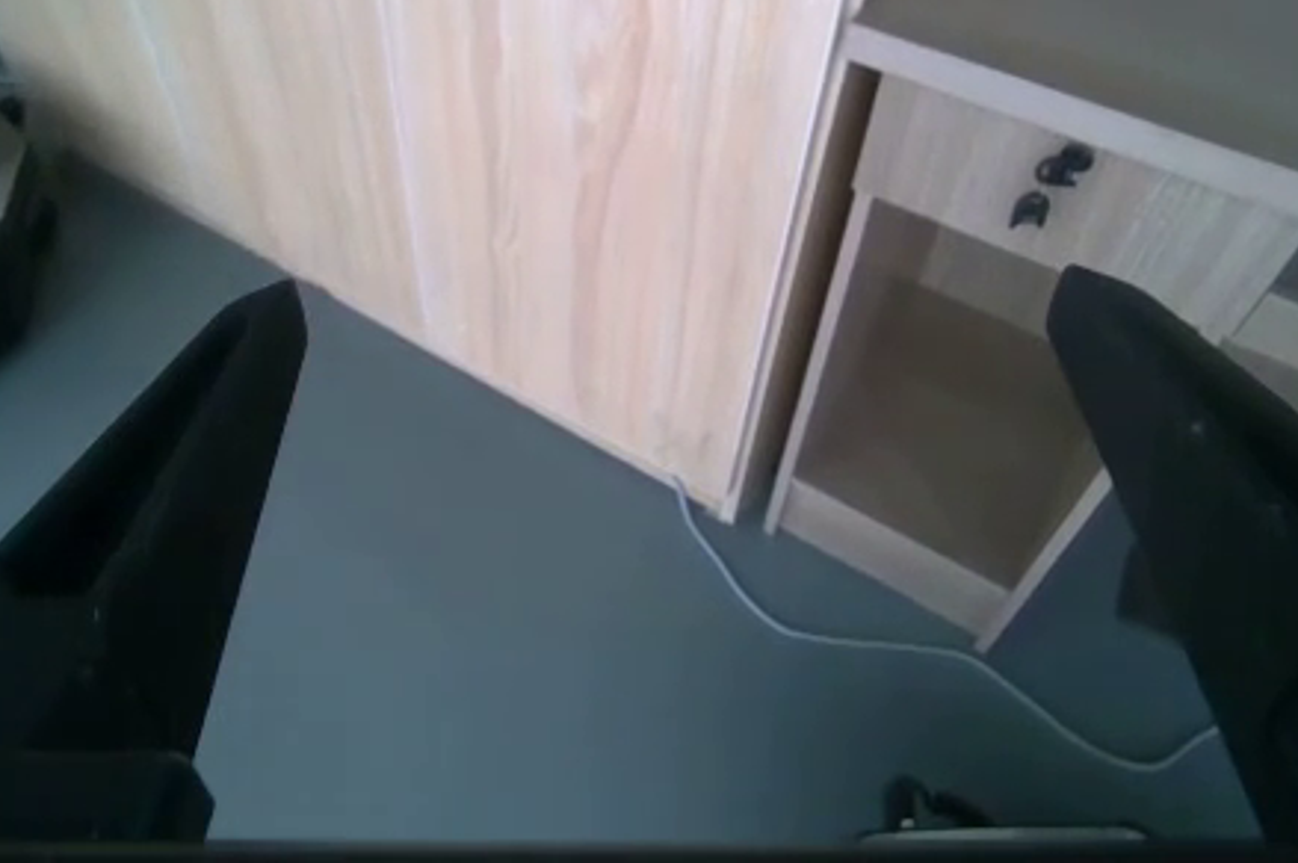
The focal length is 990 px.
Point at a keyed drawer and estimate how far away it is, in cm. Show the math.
Pixel: (1065, 202)
Edge pixels: (870, 128), (1267, 282)
Span in pixels = sqrt((1267 - 870)^2 + (282 - 128)^2) = 426 px
Actual span: about 27.3 cm
Distance from the camera = focal length * actual span / span in pixels = 990 * 27.3 / 426 = 63.4 cm
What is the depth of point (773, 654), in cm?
103.8
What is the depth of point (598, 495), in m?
1.151
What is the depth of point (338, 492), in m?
1.146
